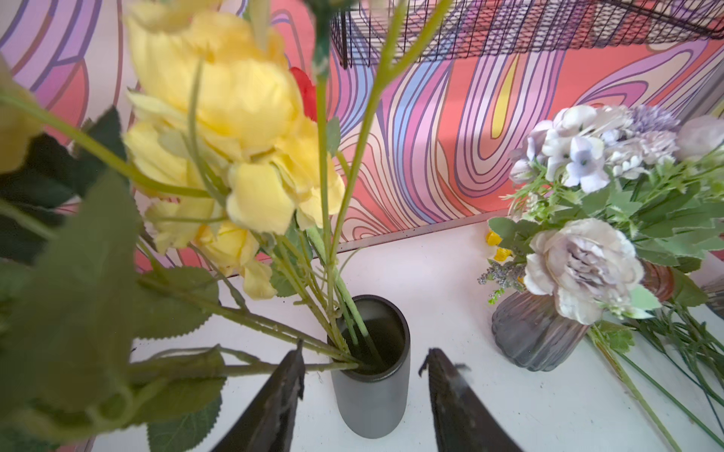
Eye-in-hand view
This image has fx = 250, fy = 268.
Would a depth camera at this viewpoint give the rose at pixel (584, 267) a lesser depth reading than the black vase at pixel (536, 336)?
Yes.
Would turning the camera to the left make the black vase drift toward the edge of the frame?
Yes.
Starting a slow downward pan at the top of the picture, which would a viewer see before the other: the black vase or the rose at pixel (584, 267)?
The rose.
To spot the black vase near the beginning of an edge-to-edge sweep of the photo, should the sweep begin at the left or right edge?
Right.
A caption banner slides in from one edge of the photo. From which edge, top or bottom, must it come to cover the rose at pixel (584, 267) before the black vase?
Top.
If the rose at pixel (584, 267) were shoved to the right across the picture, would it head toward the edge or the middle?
The edge.
